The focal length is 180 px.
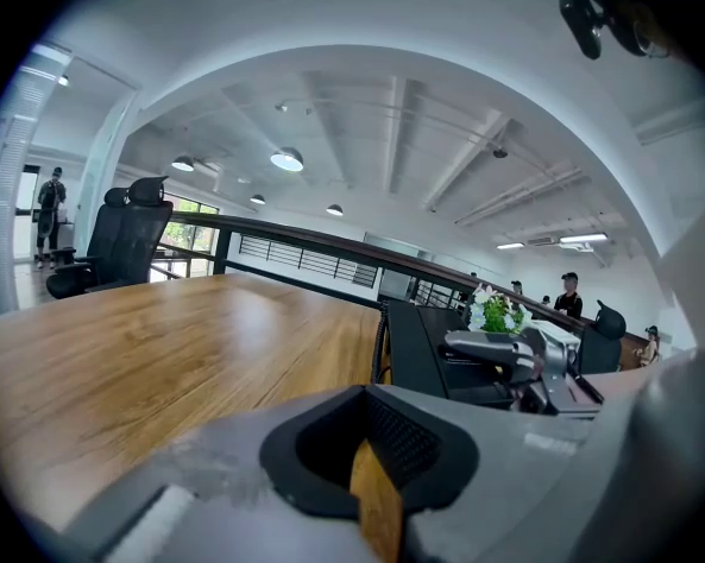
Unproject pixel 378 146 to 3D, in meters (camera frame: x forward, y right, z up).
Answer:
(3.167, 0.521, 2.747)

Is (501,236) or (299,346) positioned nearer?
(299,346)

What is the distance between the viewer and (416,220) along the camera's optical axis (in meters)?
4.820

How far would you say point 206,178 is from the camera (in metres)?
3.514

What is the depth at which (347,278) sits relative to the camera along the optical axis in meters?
5.447

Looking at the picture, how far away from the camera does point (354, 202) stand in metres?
4.852

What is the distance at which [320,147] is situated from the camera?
336.3 centimetres

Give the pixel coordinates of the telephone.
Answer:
(430, 343)

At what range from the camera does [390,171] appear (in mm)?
3787

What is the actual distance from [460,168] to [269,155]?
4.149m

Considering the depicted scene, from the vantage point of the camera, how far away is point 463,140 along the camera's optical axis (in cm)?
232.7

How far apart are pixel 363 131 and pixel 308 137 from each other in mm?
1099

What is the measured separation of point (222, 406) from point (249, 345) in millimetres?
124

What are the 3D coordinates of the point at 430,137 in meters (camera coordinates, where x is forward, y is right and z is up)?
(2.547, 1.361, 2.561)

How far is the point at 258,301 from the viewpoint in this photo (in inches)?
17.45

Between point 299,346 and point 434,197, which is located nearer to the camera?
point 299,346

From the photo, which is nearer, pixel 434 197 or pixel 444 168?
pixel 444 168

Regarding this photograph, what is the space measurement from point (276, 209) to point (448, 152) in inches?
183.09
